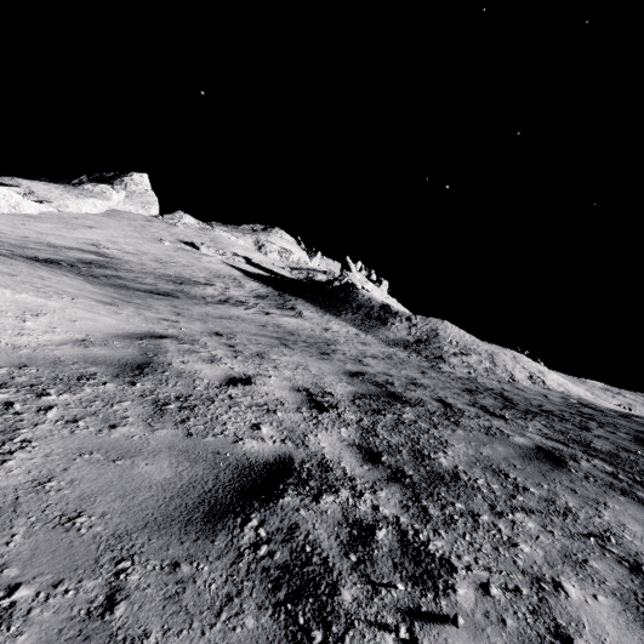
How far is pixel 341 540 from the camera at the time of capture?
2258 mm

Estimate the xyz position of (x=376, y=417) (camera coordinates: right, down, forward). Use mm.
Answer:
(737, 1276, 5137)

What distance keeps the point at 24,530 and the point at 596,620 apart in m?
2.89

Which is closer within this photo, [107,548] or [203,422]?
[107,548]

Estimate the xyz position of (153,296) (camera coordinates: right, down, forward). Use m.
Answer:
(-5.74, -0.87, 13.63)

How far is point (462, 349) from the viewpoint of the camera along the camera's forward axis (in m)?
24.4

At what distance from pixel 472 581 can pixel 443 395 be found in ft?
20.5

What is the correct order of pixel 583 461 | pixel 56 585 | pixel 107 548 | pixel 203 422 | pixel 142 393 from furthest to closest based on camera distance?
pixel 583 461 → pixel 142 393 → pixel 203 422 → pixel 107 548 → pixel 56 585

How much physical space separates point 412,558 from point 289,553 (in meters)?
0.76

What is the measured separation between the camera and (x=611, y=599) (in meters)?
2.21

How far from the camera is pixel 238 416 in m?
3.74

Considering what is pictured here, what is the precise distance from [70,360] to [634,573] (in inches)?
204

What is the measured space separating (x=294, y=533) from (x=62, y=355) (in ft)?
11.2

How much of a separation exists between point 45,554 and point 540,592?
2516 mm

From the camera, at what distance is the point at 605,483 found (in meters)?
4.26

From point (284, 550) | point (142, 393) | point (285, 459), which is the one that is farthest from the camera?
point (142, 393)

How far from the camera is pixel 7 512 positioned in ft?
6.36

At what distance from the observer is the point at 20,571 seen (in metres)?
1.64

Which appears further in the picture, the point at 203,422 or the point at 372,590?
the point at 203,422

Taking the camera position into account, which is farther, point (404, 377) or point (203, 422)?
point (404, 377)

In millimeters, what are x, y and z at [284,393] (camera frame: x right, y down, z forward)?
(-471, 925, 5043)

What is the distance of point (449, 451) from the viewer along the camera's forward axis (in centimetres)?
431

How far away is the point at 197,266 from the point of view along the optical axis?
31.9 m
